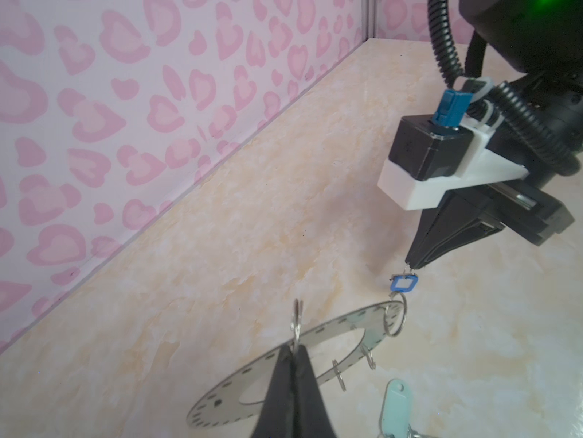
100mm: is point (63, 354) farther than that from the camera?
yes
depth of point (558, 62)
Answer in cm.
Depth: 14.5cm.
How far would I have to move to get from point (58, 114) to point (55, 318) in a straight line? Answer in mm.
About 295mm apart.
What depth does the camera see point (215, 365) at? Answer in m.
The camera is 0.296m from point (215, 365).
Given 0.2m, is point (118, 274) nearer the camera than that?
no
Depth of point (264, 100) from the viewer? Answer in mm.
586mm, roughly.
